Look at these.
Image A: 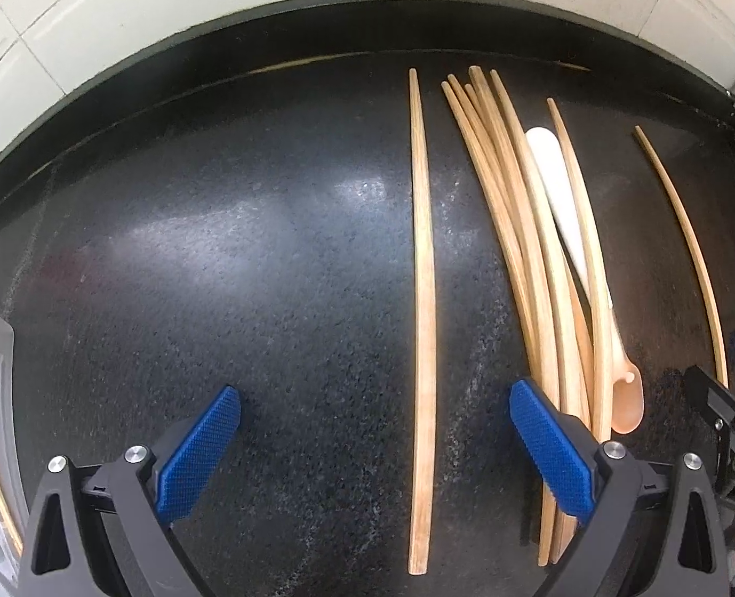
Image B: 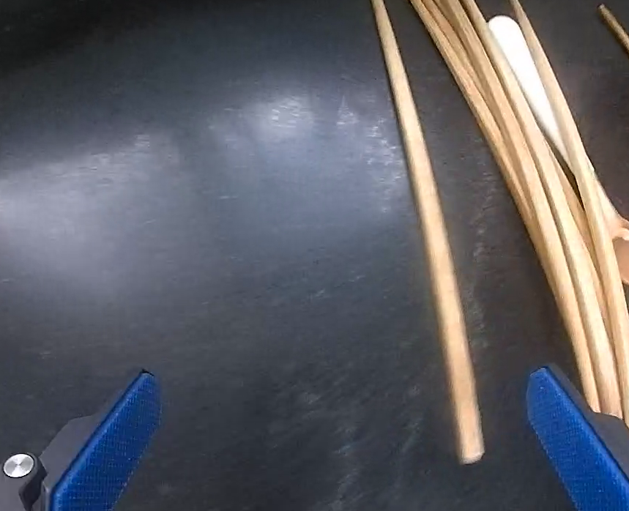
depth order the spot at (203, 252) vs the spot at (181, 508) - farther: the spot at (203, 252)
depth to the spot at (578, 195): 16.6cm
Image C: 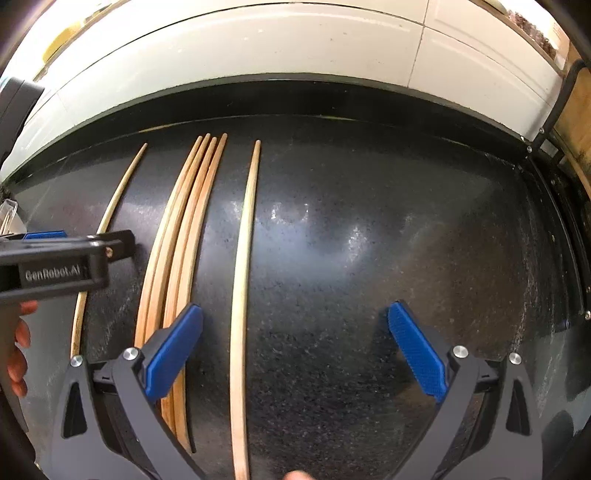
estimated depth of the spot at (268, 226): 15.2cm
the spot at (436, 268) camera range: 13.8cm
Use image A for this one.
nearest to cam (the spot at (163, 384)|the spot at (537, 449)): the spot at (537, 449)
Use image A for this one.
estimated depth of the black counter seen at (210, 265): 11.8cm
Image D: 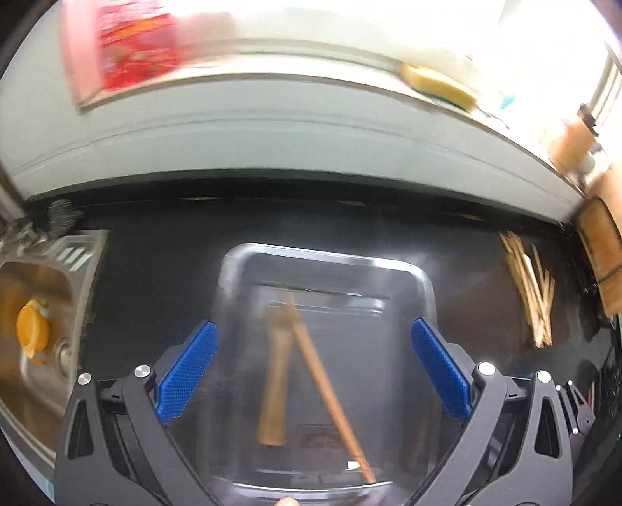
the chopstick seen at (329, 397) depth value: 21.1cm
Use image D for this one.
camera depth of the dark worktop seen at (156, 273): 24.9cm
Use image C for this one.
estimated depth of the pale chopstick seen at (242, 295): 12.9cm
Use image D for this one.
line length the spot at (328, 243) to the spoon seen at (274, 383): 17.9cm
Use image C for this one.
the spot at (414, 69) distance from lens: 16.6cm
